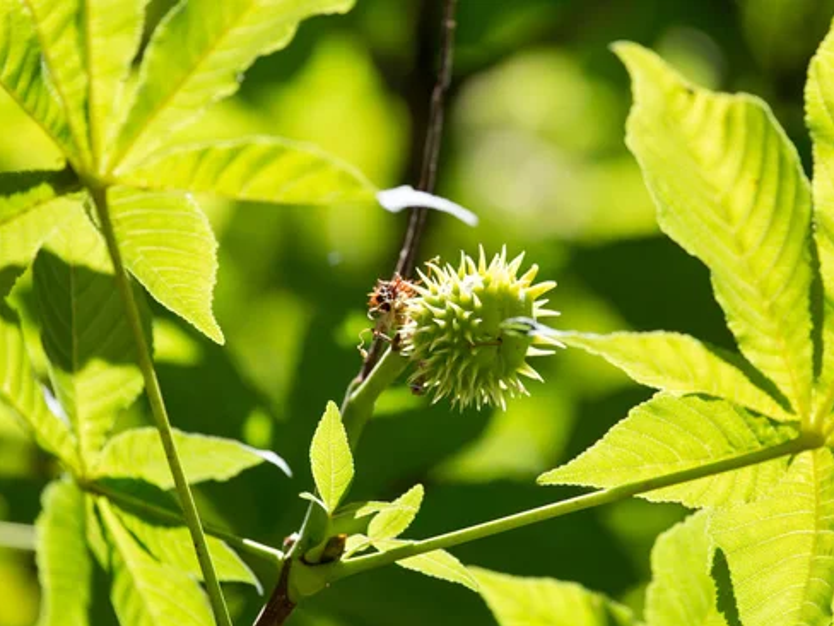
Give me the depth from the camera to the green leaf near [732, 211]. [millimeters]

Roughly 466 mm

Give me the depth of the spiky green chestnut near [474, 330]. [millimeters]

Roughly 542 mm

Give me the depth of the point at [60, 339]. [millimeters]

Roughly 582 mm

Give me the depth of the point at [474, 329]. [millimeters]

Roughly 542 mm

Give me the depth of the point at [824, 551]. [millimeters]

Roughly 493 mm

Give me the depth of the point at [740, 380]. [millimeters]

Roughly 488 mm

